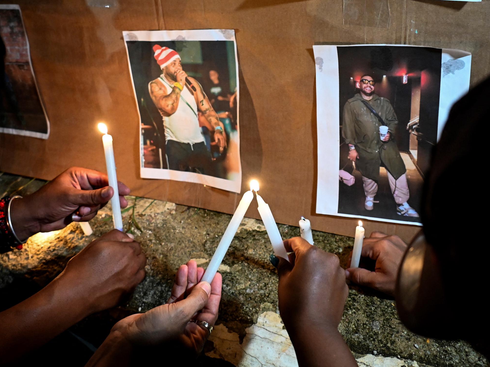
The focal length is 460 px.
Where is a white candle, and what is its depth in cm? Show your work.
Pixel: (112, 177)
Edges: (101, 122), (120, 230)
Apparent span = sqrt((120 - 101)^2 + (230 - 122)^2) = 110 px
True span: about 17.0 cm
Distance = focal length * true span / apparent span = 460 * 17.0 / 110 = 71.1 cm
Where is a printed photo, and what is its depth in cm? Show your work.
Pixel: (381, 126)
Edges: (353, 215), (407, 47)
Apparent span = sqrt((407 - 353)^2 + (215 - 47)^2) = 176 px
True span: about 26.3 cm
Distance = focal length * true span / apparent span = 460 * 26.3 / 176 = 68.7 cm
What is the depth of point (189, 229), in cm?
85.5
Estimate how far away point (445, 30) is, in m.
0.602
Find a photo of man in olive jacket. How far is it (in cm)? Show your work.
Pixel: (375, 145)
Edges: (361, 78), (399, 214)
Apparent span = sqrt((399 - 361)^2 + (214 - 78)^2) = 141 px
True span: about 21.7 cm
Distance = focal length * true span / apparent span = 460 * 21.7 / 141 = 70.8 cm
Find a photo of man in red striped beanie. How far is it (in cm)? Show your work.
Pixel: (184, 114)
Edges: (162, 47), (202, 173)
Apparent span = sqrt((202 - 162)^2 + (173 - 47)^2) = 132 px
True span: about 23.8 cm
Distance = focal length * true span / apparent span = 460 * 23.8 / 132 = 82.9 cm
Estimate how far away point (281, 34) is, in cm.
68.4
